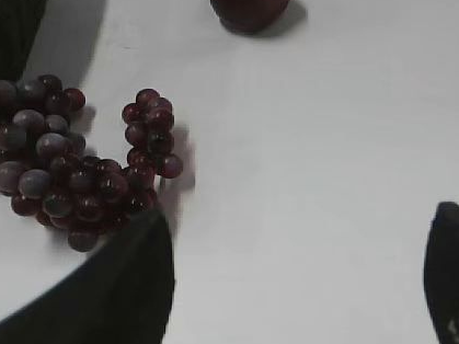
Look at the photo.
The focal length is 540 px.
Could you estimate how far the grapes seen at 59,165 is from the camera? 324 mm.
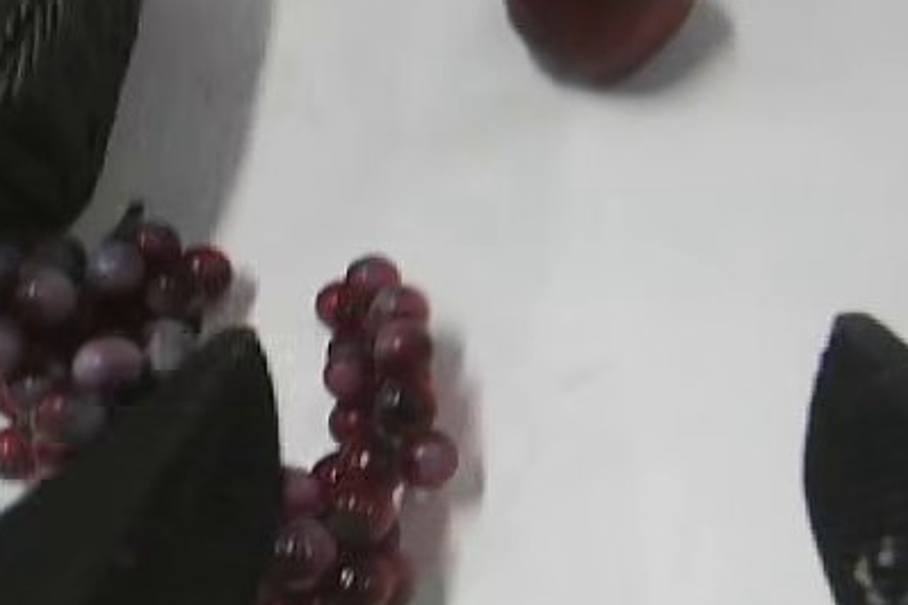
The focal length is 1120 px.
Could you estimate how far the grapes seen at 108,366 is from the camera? 311 mm.
